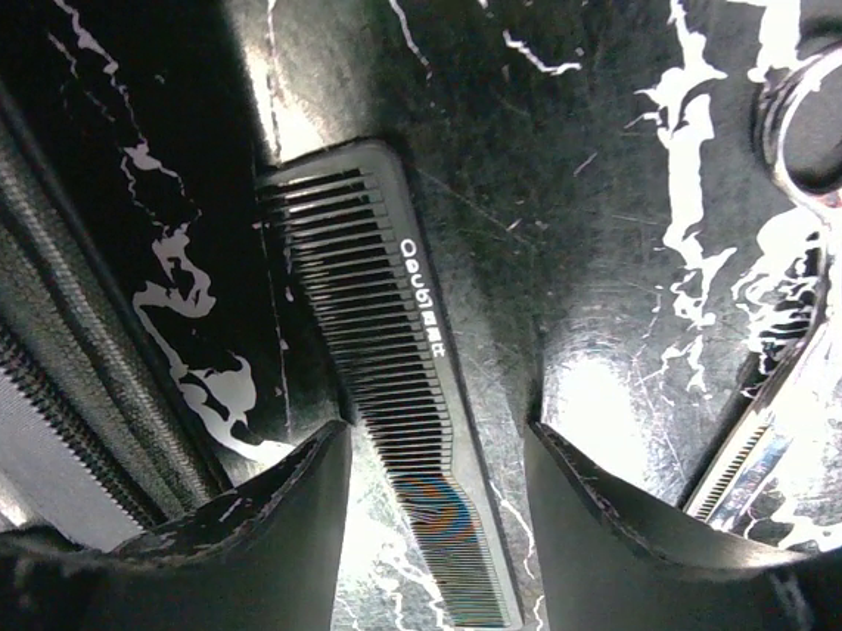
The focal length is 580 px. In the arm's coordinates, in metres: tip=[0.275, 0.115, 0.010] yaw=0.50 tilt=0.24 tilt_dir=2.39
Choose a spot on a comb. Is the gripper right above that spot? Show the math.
Comb: pixel (338, 207)
Spot straight below the gripper: (435, 424)
Gap right in the image ≈ -0.018 m
Gap up in the image ≈ 0.060 m
Image right, in the arm's axes = (cos(yaw), sin(yaw)) = (cos(0.50), sin(0.50)) = (0.878, 0.479)
Image up, in the arm's axes = (-sin(yaw), cos(yaw)) = (-0.479, 0.878)
Move = gap right × image right + gap up × image up = -0.018 × (0.878, 0.479) + 0.060 × (-0.479, 0.878) = (-0.045, 0.044) m
Goal = tip + move = (0.275, 0.115) + (-0.045, 0.044) = (0.230, 0.159) m
Length of the move = √((-0.045)² + 0.044²) = 0.063 m
Lined up (within 0.02 m)? 0.063 ≥ 0.02, so no
